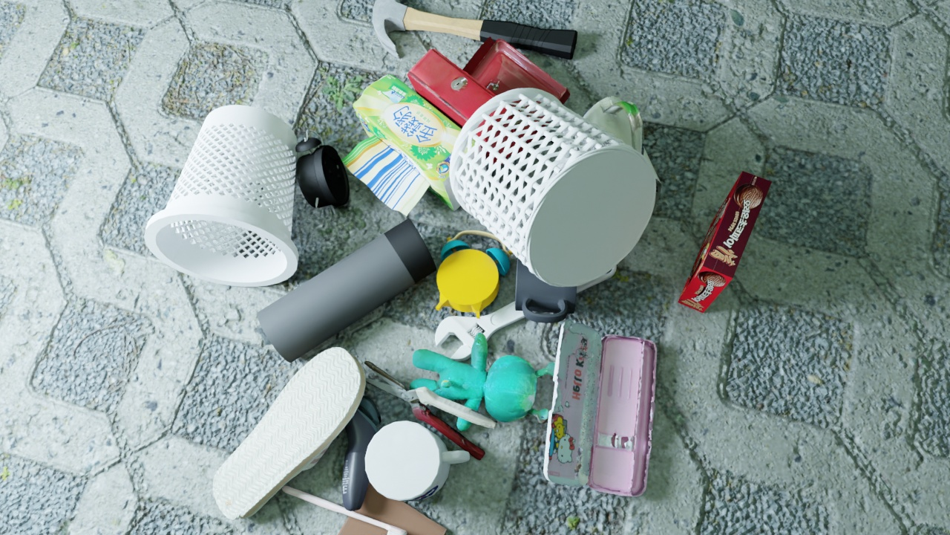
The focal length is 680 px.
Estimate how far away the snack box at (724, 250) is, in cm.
86.6
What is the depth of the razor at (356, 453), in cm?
87.8
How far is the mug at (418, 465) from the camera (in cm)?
84.9
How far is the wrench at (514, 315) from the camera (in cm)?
93.8
